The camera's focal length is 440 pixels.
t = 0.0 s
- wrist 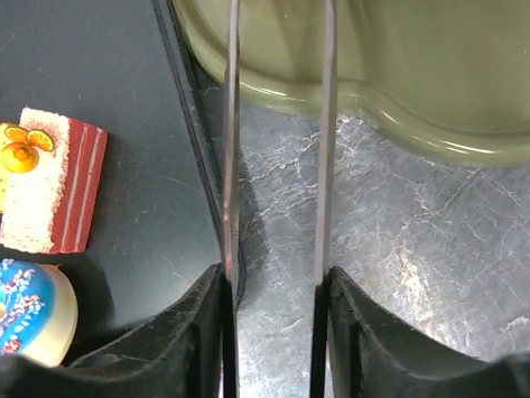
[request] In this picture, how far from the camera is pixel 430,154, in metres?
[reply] 0.206 meters
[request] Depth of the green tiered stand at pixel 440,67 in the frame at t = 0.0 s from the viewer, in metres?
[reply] 0.205 meters
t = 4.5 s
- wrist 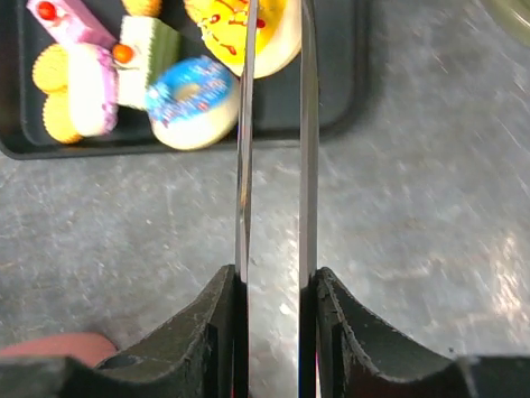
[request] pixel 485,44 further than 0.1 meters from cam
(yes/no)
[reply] yes
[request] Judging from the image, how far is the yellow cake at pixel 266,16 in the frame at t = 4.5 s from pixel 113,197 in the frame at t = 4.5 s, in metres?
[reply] 0.259 meters
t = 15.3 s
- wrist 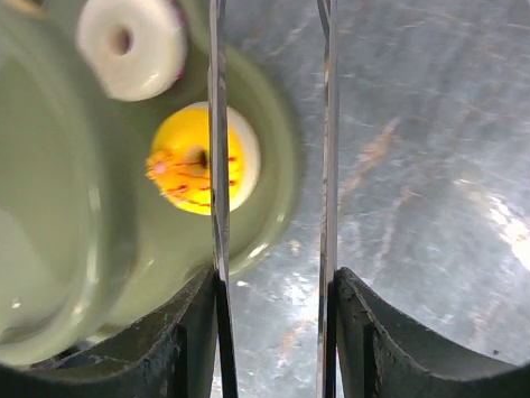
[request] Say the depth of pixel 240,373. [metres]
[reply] 0.313 meters
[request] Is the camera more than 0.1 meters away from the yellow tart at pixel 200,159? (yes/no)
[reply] yes
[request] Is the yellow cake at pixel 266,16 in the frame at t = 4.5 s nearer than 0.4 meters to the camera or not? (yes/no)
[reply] yes
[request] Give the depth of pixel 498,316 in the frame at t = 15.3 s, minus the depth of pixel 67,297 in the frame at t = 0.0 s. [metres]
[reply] 0.033 meters
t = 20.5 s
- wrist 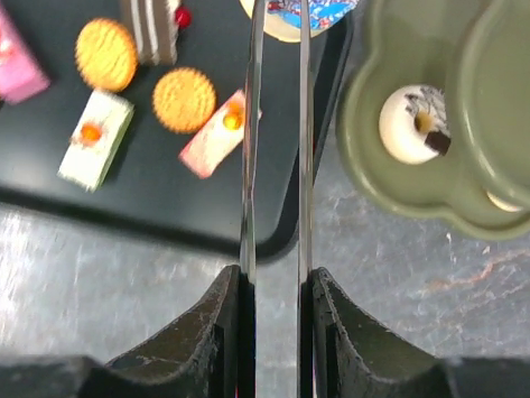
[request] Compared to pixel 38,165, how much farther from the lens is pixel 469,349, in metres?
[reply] 0.096 meters
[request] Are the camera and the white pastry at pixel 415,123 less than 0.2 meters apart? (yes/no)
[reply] no
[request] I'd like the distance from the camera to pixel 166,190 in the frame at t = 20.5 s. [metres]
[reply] 0.363 meters
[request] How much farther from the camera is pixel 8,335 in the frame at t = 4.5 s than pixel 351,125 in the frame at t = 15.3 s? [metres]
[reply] 0.175 meters
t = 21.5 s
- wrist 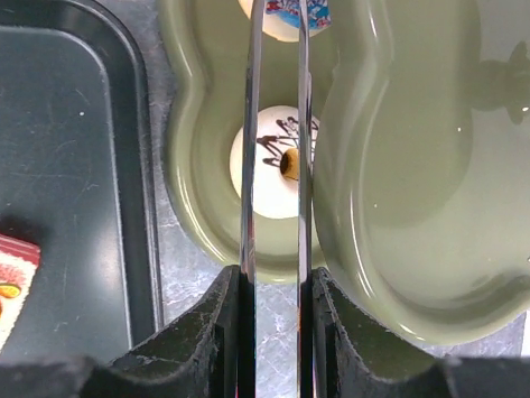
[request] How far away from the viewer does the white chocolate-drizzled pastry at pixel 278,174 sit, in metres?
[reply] 0.254 meters
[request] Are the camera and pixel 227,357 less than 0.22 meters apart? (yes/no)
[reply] yes
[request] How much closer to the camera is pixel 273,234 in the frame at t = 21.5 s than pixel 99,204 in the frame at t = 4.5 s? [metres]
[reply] 0.101 meters
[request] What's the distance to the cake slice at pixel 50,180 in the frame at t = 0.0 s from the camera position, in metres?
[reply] 0.206 meters
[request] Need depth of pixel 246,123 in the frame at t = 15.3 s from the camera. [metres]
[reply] 0.266 meters
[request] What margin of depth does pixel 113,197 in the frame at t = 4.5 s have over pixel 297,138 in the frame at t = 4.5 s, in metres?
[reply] 0.078 meters
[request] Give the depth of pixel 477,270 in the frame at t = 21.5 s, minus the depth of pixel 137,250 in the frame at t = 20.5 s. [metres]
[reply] -0.174 meters
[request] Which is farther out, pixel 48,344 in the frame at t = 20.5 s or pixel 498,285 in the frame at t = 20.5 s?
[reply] pixel 498,285 in the frame at t = 20.5 s
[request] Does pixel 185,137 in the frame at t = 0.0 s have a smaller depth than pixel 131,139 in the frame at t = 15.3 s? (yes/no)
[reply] yes
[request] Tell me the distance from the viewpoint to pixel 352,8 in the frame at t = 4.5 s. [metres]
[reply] 0.303 meters
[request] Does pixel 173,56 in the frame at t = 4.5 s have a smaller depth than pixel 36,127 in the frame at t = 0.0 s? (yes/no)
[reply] no
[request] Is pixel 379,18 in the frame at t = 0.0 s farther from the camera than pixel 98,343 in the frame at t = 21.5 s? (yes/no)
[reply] no
